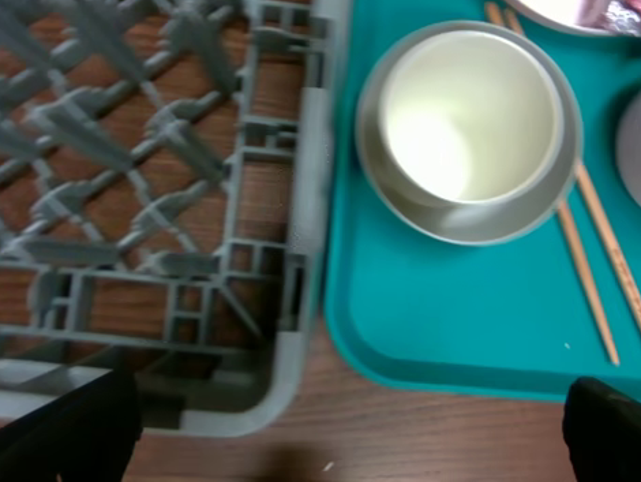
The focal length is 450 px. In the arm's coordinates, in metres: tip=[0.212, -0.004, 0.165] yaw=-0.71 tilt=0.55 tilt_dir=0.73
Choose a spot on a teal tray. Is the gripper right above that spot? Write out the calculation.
Teal tray: pixel (457, 318)
Where the gripper would land: (330, 321)
Error right in the picture: about 0.078 m
Error up in the picture: about 0.001 m
Picture right, in the arm's axes = (cos(yaw), sin(yaw)) = (cos(-0.71), sin(-0.71)) = (0.758, -0.652)
Picture up, in the arm's axes = (-sin(yaw), cos(yaw)) = (0.652, 0.758)
Move = error right * picture right + error up * picture up = 0.078 * (0.758, -0.652) + 0.001 * (0.652, 0.758) = (0.060, -0.050) m
Goal = tip + move = (0.212, -0.004) + (0.060, -0.050) = (0.272, -0.054) m
Length of the move = sqrt(0.060^2 + (-0.050)^2) = 0.078 m
Lined up (within 0.02 m)? 0.078 >= 0.02, so no
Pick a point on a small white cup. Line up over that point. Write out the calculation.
Small white cup: pixel (469, 115)
Where the gripper would land: (330, 321)
Error right in the picture: about 0.057 m
Error up in the picture: about 0.096 m
Picture right, in the arm's axes = (cos(yaw), sin(yaw)) = (cos(-0.71), sin(-0.71)) = (0.758, -0.652)
Picture up, in the arm's axes = (-sin(yaw), cos(yaw)) = (0.652, 0.758)
Move = error right * picture right + error up * picture up = 0.057 * (0.758, -0.652) + 0.096 * (0.652, 0.758) = (0.106, 0.036) m
Goal = tip + move = (0.212, -0.004) + (0.106, 0.036) = (0.318, 0.032) m
Length of the move = sqrt(0.106^2 + 0.036^2) = 0.112 m
Lined up to begin with (within 0.02 m)? 0.112 >= 0.02, so no
